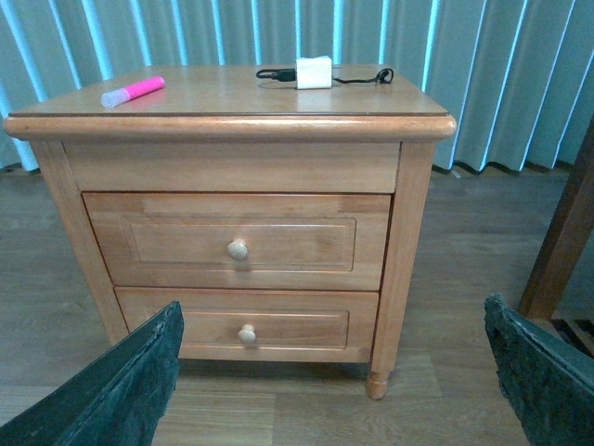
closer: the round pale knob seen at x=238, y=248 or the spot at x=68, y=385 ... The spot at x=68, y=385
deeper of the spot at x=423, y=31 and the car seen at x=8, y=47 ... Not in frame
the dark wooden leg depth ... 0.62 metres
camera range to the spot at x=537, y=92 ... 1.35 metres
